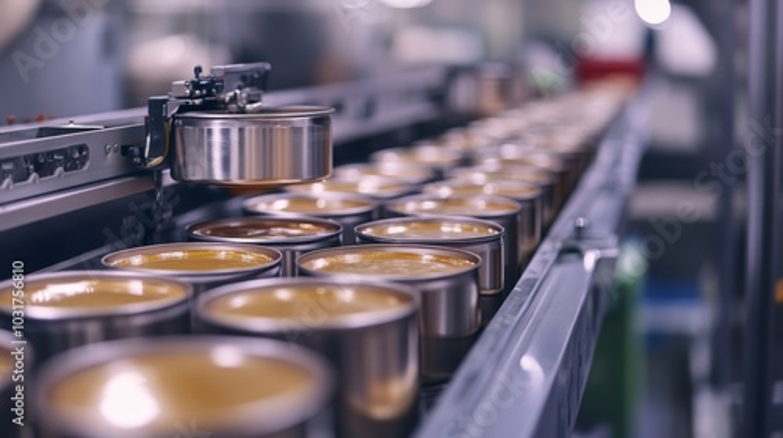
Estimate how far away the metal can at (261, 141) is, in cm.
81.0
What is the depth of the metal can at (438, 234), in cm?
82.4
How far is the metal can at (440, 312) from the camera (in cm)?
73.5
